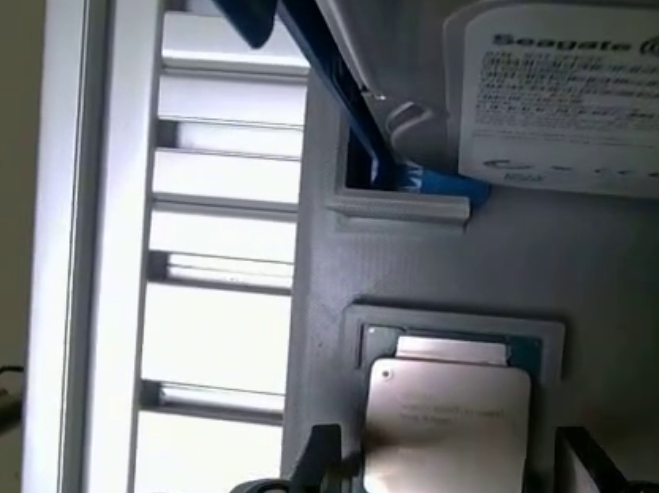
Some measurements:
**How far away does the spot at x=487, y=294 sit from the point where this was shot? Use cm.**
16.8

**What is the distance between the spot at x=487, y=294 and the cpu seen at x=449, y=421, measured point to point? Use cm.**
3.6

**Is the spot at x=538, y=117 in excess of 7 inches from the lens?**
no

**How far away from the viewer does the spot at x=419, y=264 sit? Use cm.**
17.2

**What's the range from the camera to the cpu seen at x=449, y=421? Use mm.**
157

